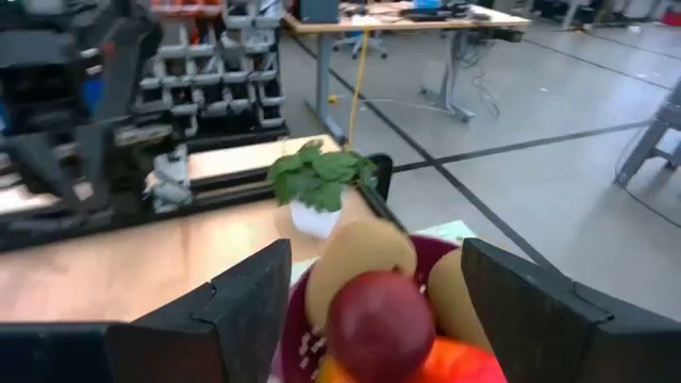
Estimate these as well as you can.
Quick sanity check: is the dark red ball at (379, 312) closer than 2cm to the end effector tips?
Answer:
no
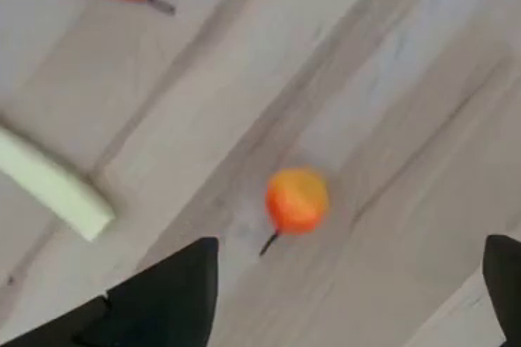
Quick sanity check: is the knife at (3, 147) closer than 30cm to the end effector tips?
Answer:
yes
